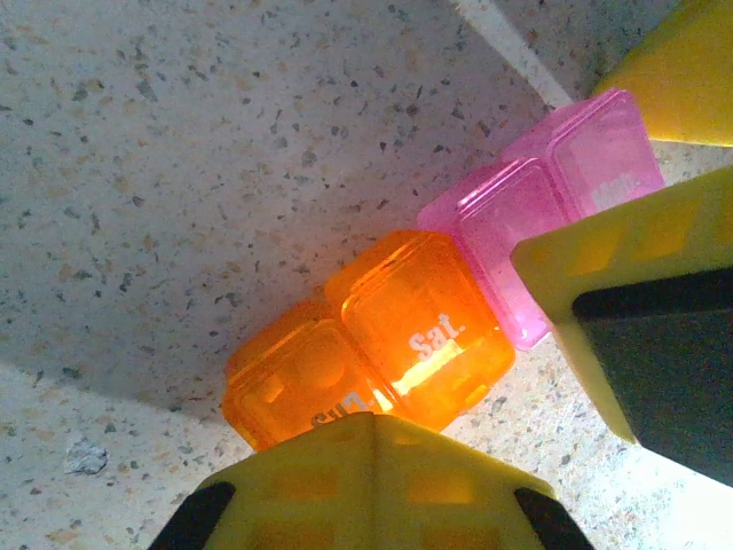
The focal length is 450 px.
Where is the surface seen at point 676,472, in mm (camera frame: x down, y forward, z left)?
(74, 165, -116)

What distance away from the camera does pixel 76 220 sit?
0.090 m

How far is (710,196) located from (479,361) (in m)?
0.057

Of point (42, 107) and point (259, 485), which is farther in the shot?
point (42, 107)

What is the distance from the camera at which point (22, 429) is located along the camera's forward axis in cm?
9.3

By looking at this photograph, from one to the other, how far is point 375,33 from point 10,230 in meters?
0.088

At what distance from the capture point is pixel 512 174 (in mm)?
99

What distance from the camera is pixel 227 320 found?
0.103 m

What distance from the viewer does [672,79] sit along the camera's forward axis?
11.1cm

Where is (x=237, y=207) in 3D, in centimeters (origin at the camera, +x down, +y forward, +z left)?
(-1.5, 10.0, 2.9)

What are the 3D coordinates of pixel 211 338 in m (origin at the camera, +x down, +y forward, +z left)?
(0.015, 0.103, 0.036)

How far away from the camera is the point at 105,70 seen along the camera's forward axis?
8.8 centimetres

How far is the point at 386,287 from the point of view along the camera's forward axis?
9.2cm

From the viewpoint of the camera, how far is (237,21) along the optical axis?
0.094 m

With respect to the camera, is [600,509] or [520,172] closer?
[520,172]

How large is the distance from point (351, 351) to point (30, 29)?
0.087 m

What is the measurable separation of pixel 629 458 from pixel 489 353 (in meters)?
0.096

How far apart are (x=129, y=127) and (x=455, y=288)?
0.076m

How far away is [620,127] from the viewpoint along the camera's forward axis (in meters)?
0.104

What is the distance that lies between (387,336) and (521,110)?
0.074m

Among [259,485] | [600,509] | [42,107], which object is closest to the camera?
[259,485]

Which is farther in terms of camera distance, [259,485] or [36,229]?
[36,229]

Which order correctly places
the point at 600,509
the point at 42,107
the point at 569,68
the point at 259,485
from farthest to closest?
the point at 600,509
the point at 569,68
the point at 42,107
the point at 259,485
